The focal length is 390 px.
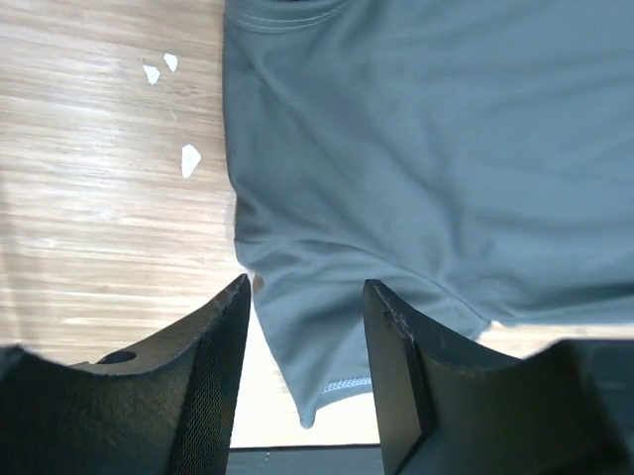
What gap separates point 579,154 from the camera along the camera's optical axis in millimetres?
224

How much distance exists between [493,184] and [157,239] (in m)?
0.19

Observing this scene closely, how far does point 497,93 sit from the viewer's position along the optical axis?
0.655 ft

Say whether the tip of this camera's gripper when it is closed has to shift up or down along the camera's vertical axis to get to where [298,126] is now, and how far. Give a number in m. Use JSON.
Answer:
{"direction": "up", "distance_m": 0.074}

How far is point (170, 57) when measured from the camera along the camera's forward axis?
0.17 metres

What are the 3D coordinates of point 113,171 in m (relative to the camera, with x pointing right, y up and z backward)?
(-0.100, 0.033, -0.189)

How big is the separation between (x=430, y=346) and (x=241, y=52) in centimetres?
15.1

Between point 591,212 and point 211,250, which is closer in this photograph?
point 211,250

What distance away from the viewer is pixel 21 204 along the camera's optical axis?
0.620ft

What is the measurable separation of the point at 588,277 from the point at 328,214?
19.7 centimetres

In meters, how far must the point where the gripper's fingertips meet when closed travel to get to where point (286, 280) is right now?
0.09

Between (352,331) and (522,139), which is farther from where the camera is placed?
(352,331)

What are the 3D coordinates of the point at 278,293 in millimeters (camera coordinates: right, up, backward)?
(-24, -33, -237)

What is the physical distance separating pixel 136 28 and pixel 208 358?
0.15 m

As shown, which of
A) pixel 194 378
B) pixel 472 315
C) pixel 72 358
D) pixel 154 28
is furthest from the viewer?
pixel 472 315

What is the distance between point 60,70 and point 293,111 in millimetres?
102

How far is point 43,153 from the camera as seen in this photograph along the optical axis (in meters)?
0.18

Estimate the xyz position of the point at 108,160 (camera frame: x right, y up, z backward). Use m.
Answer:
(-0.101, 0.038, -0.186)

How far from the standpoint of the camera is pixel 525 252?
0.25 metres

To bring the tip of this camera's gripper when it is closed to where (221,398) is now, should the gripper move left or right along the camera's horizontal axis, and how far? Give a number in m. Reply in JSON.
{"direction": "left", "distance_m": 0.022}

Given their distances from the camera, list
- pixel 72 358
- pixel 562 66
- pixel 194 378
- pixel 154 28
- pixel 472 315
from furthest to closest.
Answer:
pixel 472 315 → pixel 72 358 → pixel 562 66 → pixel 154 28 → pixel 194 378

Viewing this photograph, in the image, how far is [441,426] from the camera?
64 millimetres

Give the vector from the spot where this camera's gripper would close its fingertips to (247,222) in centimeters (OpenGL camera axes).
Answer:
(-3.5, 2.8, -6.2)

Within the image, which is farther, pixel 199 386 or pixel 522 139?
pixel 522 139

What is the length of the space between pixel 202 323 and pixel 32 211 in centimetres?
14.8

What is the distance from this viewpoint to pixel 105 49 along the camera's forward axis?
0.541 feet

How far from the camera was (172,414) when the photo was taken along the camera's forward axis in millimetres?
66
